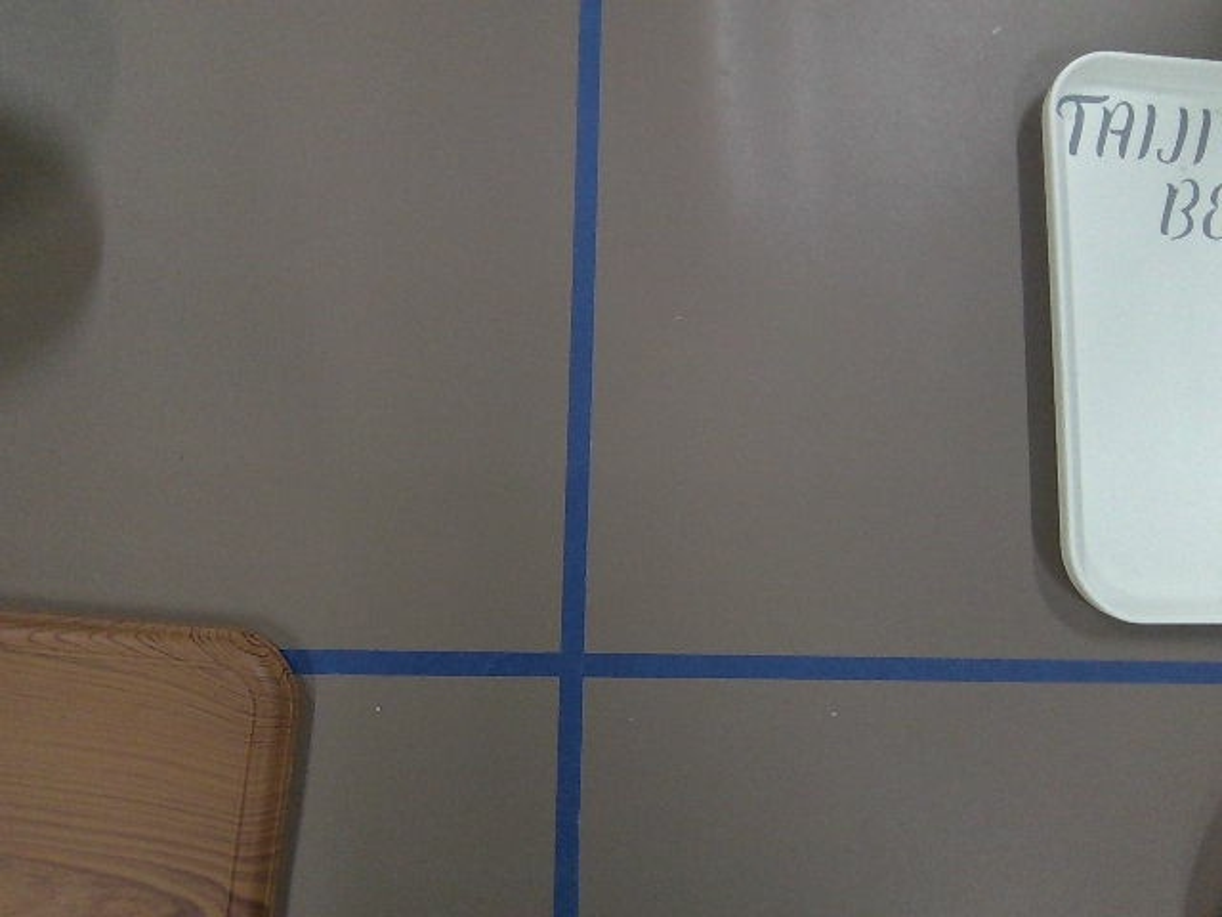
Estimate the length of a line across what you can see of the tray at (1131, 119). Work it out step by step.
Real size ≈ 26.8 cm
Opposite edges: (1133, 54), (1133, 619)
Size in pixels = 619 − 54 = 565 px
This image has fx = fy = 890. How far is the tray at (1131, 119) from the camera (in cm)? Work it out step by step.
Distance = focal length × real size / size in pixels = 890 × 26.8 / 565 = 42.2 cm
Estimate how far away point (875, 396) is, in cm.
39.9
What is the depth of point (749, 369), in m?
0.40
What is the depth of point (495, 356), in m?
0.39
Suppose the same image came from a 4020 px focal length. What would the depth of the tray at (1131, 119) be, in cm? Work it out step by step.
Distance = focal length × real size / size in pixels = 4020 × 26.8 / 565 = 190.7 cm
